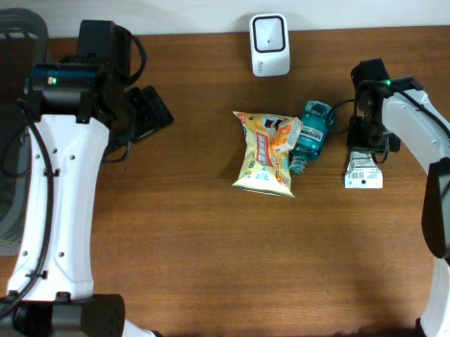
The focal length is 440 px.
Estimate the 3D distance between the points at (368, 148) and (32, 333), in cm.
62.8
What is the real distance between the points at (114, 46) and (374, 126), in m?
0.44
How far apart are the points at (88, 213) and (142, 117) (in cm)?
21.3
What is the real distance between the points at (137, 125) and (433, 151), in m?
0.40
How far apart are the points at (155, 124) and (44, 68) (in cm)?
19.5
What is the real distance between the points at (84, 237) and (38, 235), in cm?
4.2
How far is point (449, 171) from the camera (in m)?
0.51
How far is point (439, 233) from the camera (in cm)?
53.2
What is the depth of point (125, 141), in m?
0.62
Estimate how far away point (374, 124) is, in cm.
75.8
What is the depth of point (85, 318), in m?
0.40
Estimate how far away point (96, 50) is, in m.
0.51
